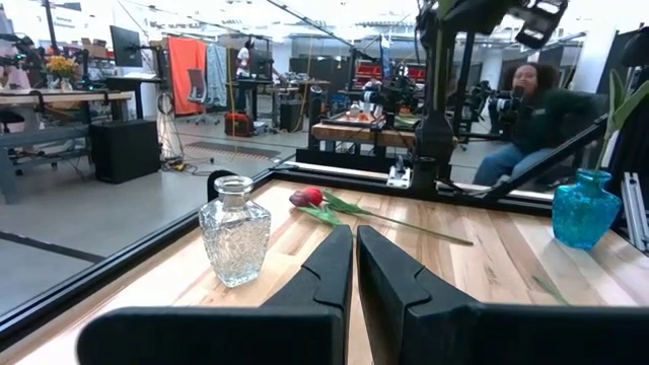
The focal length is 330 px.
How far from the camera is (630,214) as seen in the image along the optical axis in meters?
0.593

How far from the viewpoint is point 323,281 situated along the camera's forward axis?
0.220 feet

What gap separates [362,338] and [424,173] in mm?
472

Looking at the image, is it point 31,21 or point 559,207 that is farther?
point 31,21

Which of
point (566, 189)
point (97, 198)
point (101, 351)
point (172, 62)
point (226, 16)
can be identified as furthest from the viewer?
point (226, 16)

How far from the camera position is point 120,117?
3.465 m

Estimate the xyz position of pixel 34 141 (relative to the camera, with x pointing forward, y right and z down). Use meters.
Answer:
(2.778, -2.496, -0.375)

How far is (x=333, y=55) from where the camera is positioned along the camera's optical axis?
4595 millimetres

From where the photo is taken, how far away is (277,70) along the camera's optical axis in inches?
191.96

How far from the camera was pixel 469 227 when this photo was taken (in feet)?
1.998

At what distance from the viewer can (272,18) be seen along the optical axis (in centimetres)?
460.3

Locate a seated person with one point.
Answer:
[530, 118]

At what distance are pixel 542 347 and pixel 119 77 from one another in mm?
4125

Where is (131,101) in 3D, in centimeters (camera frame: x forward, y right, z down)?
(355.7, -213.4, -91.1)

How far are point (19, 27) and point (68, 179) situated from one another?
5.037 ft

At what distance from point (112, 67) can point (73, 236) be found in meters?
2.198

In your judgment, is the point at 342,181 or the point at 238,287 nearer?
the point at 238,287

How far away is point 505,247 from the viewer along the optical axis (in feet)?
1.776
